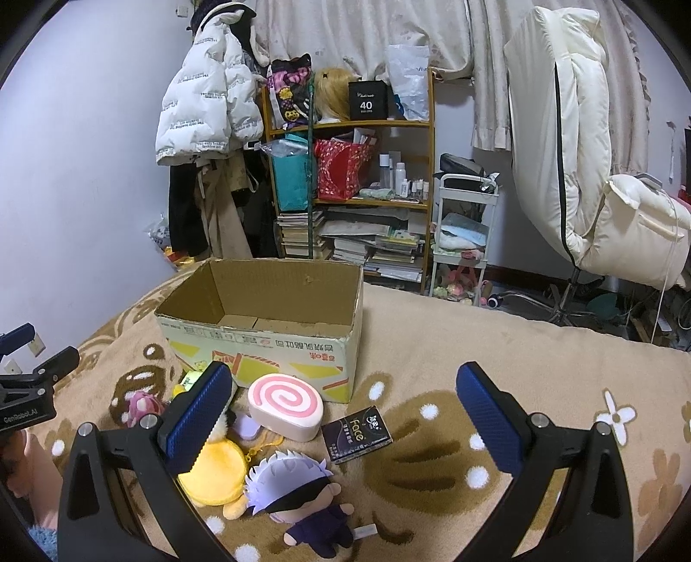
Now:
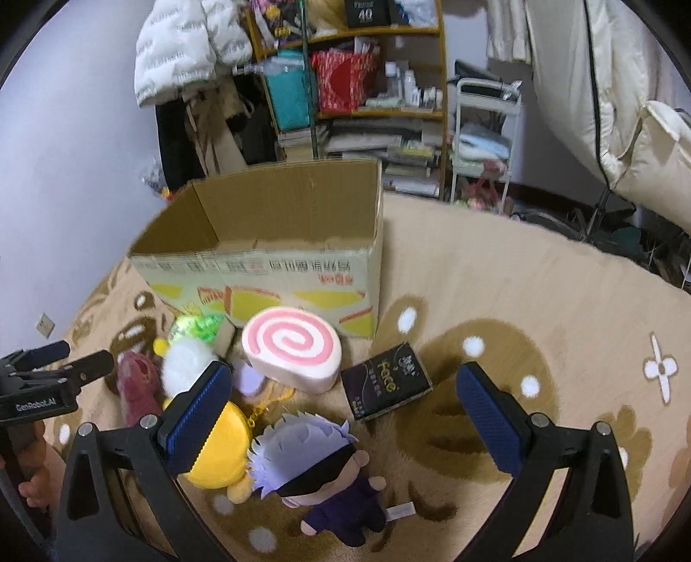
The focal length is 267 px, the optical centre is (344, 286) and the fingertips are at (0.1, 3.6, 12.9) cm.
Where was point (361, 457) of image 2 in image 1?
[334, 488]
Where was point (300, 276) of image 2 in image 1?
[297, 352]
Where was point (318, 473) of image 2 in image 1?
[300, 494]
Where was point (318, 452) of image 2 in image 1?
[302, 479]
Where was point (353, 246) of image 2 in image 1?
[335, 335]
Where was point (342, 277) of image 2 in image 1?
[327, 356]
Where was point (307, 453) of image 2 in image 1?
[293, 479]
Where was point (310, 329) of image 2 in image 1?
[300, 391]
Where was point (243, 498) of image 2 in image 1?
[237, 515]
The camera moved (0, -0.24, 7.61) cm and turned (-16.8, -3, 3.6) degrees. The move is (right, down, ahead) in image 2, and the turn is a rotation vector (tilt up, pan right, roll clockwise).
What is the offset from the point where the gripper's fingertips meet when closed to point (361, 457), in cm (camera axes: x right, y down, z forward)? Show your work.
Match in image 1: (334, 488)
Lens distortion: too large to triangulate
Depth ≈ 16.6 cm
Right of the camera ≈ 1.3 cm
Down from the camera ≈ 12.4 cm
Offset = (right, down, depth) − fingertips = (1.3, 12.4, 16.6) − (0.1, 3.6, 12.9) = (1.2, 8.8, 3.7) cm
Would closing now pinch that exact spot? no
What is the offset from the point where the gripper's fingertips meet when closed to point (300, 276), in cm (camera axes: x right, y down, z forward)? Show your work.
Match in image 1: (297, 352)
Lens distortion: too large to triangulate
Depth ≈ 19.1 cm
Right of the camera = (x − centre x) × depth ÷ focal length = (300 − 344) × 19.1 ÷ 267 = -3.1 cm
Down from the camera = (y − centre y) × depth ÷ focal length = (276 − 286) × 19.1 ÷ 267 = -0.7 cm
Offset = (right, down, depth) − fingertips = (-3.1, -0.7, 19.1) − (0.1, 3.6, 12.9) = (-3.2, -4.3, 6.2) cm
Would closing now pinch that exact spot? no
